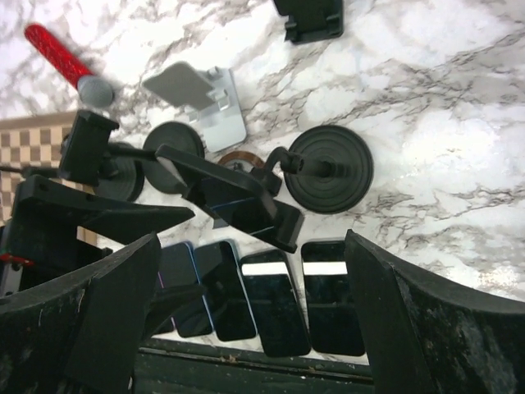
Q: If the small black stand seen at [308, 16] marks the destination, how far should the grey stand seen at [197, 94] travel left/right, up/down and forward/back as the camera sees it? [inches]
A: right by 5 in / up by 3 in / back by 1 in
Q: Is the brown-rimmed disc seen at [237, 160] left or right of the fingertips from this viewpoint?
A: left
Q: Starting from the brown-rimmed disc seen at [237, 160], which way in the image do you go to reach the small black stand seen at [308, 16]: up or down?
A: up
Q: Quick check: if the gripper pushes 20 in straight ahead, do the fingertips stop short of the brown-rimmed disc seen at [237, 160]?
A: no
